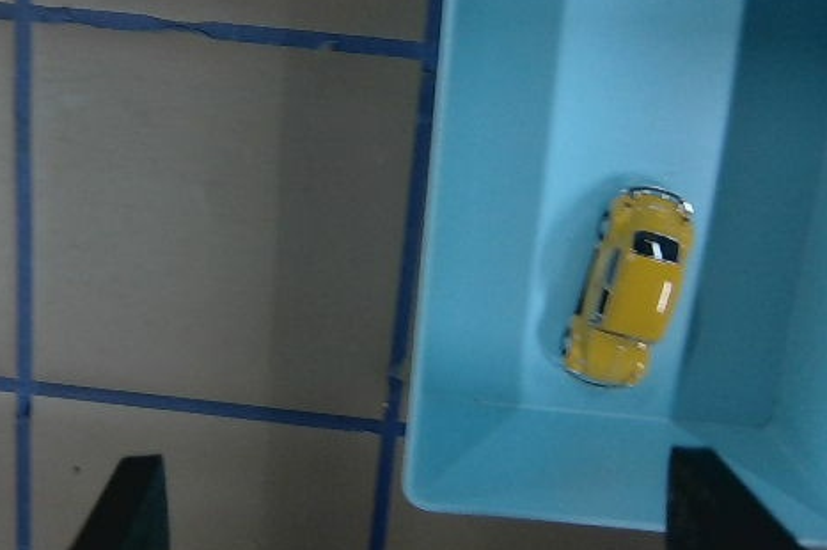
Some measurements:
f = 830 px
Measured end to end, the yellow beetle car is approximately 119 millimetres.
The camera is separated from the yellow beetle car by 450 millimetres.
